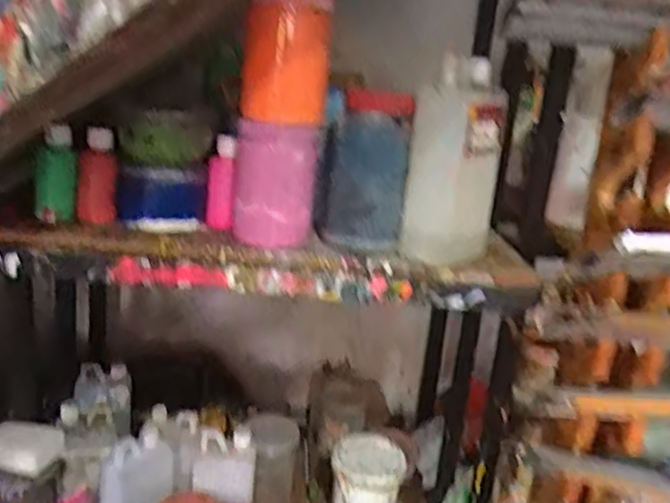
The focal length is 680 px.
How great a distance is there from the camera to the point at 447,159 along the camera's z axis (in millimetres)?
710

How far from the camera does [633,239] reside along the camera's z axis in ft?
1.960

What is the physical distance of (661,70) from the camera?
611mm

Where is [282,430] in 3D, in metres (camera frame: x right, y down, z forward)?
(-0.091, 0.309, 1.175)

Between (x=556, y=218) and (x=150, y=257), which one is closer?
(x=150, y=257)

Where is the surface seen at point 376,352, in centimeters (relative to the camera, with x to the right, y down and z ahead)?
(9.7, 23.4, 157.7)

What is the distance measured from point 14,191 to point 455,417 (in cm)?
90.3

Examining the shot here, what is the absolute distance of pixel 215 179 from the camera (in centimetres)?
79.8

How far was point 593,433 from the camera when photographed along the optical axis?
2.351 feet

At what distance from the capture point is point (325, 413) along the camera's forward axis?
1.411m

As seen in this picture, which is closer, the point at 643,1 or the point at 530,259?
the point at 643,1

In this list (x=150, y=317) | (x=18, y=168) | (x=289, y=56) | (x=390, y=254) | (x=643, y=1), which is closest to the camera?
(x=643, y=1)

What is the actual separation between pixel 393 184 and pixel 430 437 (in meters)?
0.824

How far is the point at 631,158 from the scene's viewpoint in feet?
2.165

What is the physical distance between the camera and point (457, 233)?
2.436 feet

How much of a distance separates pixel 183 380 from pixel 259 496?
458 mm

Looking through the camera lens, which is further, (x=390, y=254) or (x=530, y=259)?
(x=530, y=259)

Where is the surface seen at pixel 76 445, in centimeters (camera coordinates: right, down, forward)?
(-39.6, 29.6, 104.3)

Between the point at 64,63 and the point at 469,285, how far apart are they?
47.3 cm

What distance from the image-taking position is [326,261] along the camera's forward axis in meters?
0.730

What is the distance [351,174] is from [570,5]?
26.9 centimetres

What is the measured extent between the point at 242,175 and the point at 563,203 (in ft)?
1.742

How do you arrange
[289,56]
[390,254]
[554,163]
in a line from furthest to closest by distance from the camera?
[554,163] → [390,254] → [289,56]
